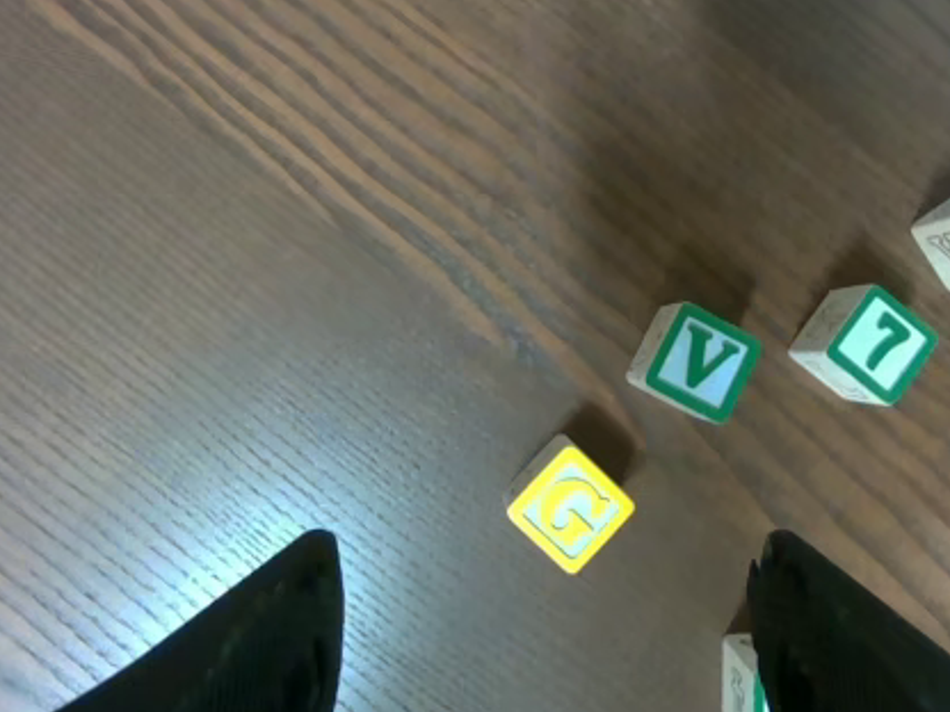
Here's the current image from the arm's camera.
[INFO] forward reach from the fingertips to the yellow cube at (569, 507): 0.111 m.
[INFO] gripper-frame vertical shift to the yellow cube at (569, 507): 0.084 m down.
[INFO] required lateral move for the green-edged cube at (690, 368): Right.
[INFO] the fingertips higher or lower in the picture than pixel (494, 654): Higher.
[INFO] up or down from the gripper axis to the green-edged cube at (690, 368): Down.
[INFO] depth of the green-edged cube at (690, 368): 0.237 m.
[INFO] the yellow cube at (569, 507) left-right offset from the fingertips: 0.009 m right.
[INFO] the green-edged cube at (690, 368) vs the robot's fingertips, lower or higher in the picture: Higher.
